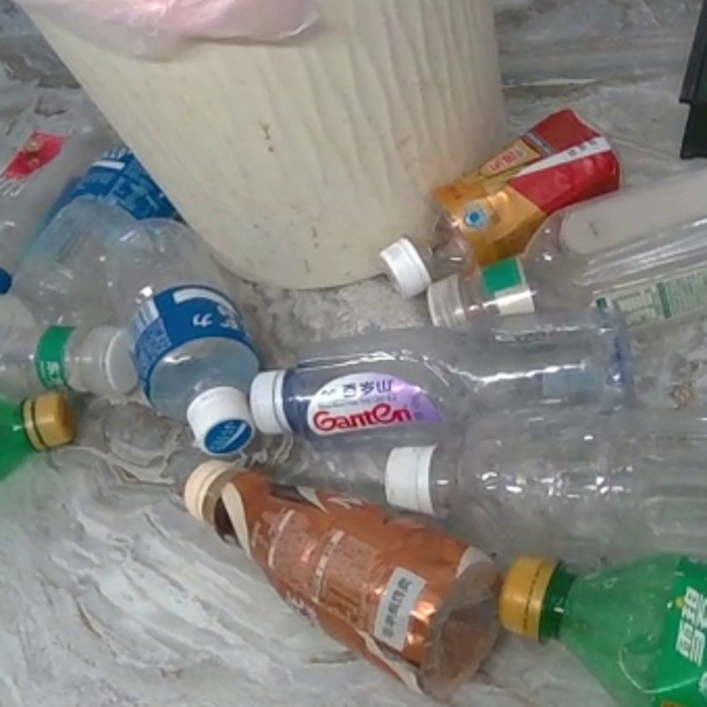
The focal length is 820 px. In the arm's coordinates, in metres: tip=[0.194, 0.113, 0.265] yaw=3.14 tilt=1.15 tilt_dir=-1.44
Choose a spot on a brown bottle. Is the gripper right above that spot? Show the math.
Brown bottle: pixel (356, 572)
Going straight down, the gripper lands: below the image
Offset right in the image ≈ -0.065 m
Offset up in the image ≈ 0.101 m
Image right, in the arm's axes = (cos(yaw), sin(yaw)) = (cos(3.14), sin(3.14)) = (-1.000, 0.002)
Image up, in the arm's axes = (-sin(yaw), cos(yaw)) = (-0.002, -1.000)
Move = offset right × image right + offset up × image up = -0.065 × (-1.000, 0.002) + 0.101 × (-0.002, -1.000) = (0.065, -0.101) m
Goal = tip + move = (0.194, 0.113) + (0.065, -0.101) = (0.259, 0.012) m
Distance to move = √(0.065² + (-0.101)²) = 0.120 m
Lined up (within 0.02 m)? 0.120 ≥ 0.02, so no
